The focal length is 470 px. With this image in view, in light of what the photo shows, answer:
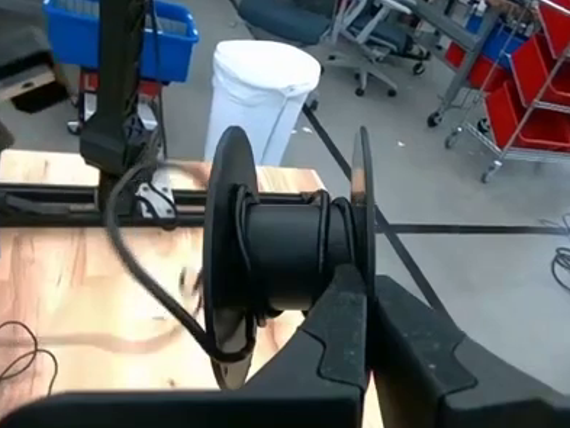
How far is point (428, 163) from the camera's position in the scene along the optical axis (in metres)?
3.01

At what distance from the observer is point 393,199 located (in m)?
2.55

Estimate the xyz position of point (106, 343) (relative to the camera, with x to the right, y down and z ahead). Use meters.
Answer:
(-0.207, 0.151, 0.565)

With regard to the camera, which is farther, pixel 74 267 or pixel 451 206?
pixel 451 206

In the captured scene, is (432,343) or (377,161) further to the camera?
(377,161)

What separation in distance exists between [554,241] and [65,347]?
111.45 inches

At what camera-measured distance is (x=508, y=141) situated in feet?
9.57

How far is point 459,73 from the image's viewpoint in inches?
131.10

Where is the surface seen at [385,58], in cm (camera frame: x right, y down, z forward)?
(94.5, -145.8, 433.1)

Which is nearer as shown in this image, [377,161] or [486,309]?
[486,309]

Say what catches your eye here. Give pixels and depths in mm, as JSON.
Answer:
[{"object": "black plastic spool", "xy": [277, 248], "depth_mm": 129}]

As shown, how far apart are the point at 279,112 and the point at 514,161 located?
2.35 metres

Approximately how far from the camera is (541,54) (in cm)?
274.1

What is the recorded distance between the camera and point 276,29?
2.69m

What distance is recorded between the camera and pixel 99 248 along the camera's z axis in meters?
0.67

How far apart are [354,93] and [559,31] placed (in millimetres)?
1458

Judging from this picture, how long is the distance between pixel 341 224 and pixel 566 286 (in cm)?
267.9

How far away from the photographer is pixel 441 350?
0.07m
